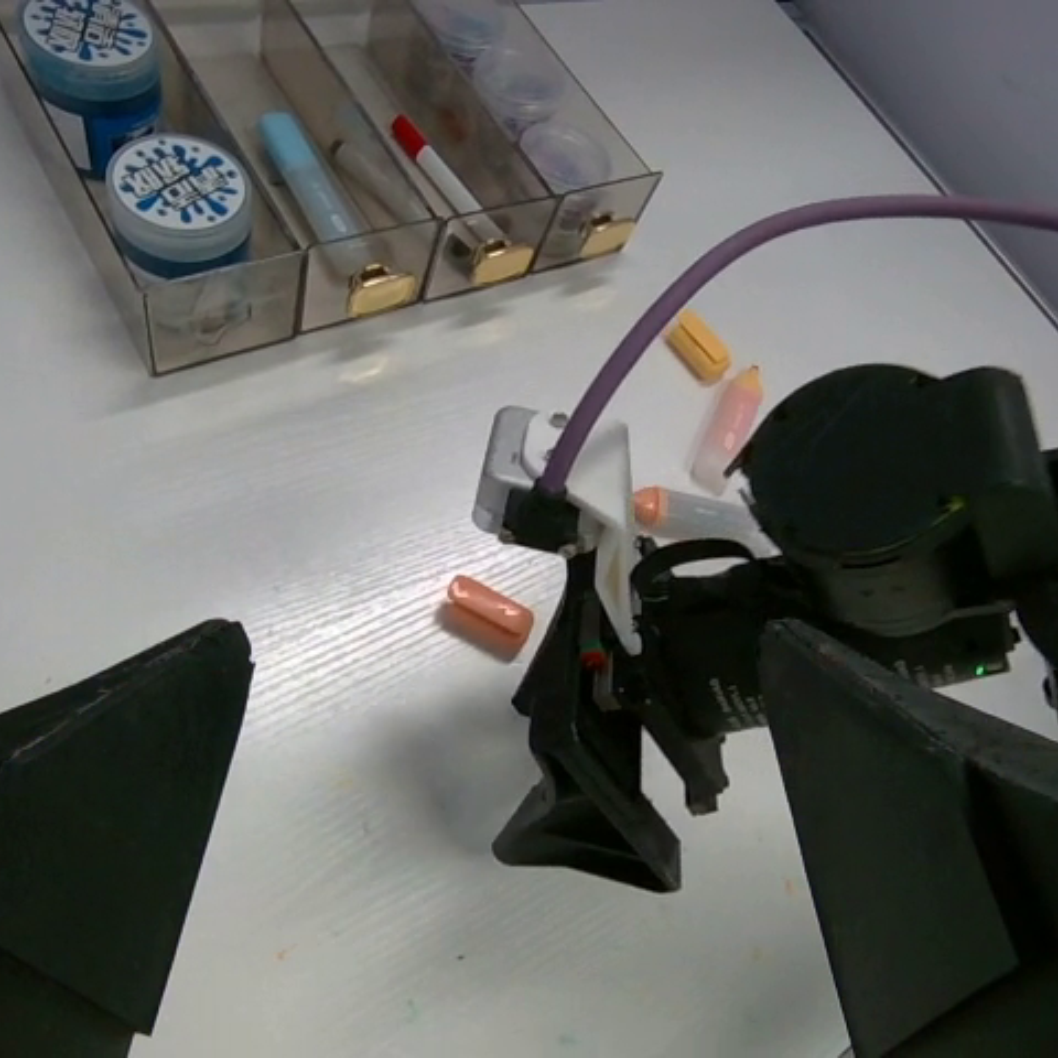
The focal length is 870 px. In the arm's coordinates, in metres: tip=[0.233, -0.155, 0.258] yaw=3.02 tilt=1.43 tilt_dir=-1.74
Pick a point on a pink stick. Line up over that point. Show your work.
Pink stick: pixel (728, 417)
Going straight down, the gripper lands at: (349, 870)
Gap right in the picture ≈ 0.198 m
Gap up in the picture ≈ 0.267 m
Picture right, in the arm's axes = (cos(yaw), sin(yaw)) = (cos(3.02), sin(3.02)) = (-0.993, 0.121)
Picture up, in the arm's axes = (-sin(yaw), cos(yaw)) = (-0.121, -0.993)
Move = gap right × picture right + gap up × picture up = 0.198 × (-0.993, 0.121) + 0.267 × (-0.121, -0.993) = (-0.229, -0.241) m
Target = tip + move = (0.233, -0.155) + (-0.229, -0.241) = (0.004, -0.396) m
Length of the move = √((-0.229)² + (-0.241)²) = 0.332 m
Lined up before the move (within 0.02 m)? 0.332 ≥ 0.02, so no
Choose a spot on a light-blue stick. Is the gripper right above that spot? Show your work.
Light-blue stick: pixel (307, 177)
Going straight down, the gripper lands at: (349, 870)
Gap right in the picture ≈ -0.066 m
Gap up in the picture ≈ 0.371 m
Picture right, in the arm's axes = (cos(yaw), sin(yaw)) = (cos(3.02), sin(3.02)) = (-0.993, 0.121)
Picture up, in the arm's axes = (-sin(yaw), cos(yaw)) = (-0.121, -0.993)
Move = gap right × picture right + gap up × picture up = -0.066 × (-0.993, 0.121) + 0.371 × (-0.121, -0.993) = (0.021, -0.376) m
Target = tip + move = (0.233, -0.155) + (0.021, -0.376) = (0.254, -0.531) m
Length of the move = √(0.021² + (-0.376)²) = 0.377 m
Lined up (within 0.02 m)? 0.377 ≥ 0.02, so no
